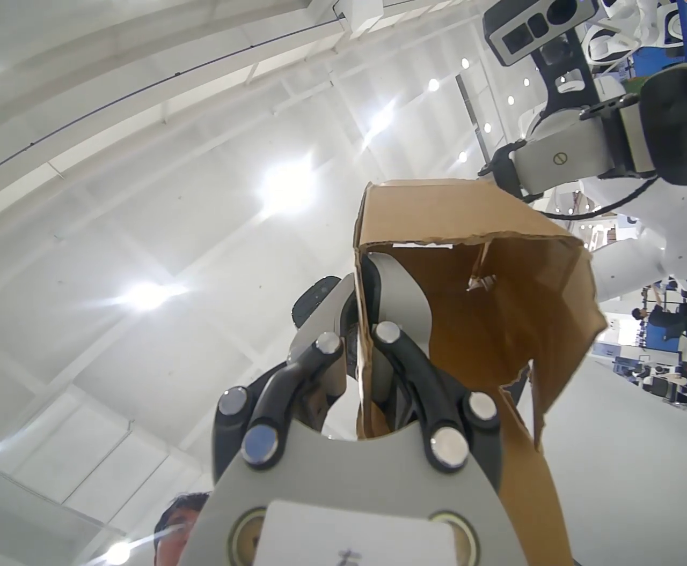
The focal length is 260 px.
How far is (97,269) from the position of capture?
10.083 feet

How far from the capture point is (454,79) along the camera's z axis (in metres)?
4.82

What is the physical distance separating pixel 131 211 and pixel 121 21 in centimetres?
213.0

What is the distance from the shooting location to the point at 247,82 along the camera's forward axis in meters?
3.56

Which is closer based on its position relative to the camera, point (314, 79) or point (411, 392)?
point (411, 392)

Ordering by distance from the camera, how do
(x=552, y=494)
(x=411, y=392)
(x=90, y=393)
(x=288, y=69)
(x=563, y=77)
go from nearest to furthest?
(x=411, y=392)
(x=552, y=494)
(x=563, y=77)
(x=90, y=393)
(x=288, y=69)

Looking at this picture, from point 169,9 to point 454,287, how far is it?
455.0 centimetres

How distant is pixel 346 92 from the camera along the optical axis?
160.73 inches

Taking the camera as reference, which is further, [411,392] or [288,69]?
[288,69]

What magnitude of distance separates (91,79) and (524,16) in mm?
4541

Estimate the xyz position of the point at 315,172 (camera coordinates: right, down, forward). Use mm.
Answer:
(-552, -1553, 3999)

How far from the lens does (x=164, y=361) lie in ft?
11.44

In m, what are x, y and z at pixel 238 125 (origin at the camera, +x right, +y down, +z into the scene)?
(-1.627, -2.101, 3.559)

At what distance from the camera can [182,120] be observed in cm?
328.6

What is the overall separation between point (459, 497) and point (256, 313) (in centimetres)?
413.4

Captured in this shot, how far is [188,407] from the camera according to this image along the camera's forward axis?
3.64m

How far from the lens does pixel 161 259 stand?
132.08 inches

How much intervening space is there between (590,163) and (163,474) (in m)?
5.44

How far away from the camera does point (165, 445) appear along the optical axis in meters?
3.50

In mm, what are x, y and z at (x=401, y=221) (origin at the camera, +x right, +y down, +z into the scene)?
(22, -22, 114)

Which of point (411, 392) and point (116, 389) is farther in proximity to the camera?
point (116, 389)

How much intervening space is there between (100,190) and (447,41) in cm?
632.1

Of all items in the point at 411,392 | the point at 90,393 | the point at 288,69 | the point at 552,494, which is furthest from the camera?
the point at 288,69
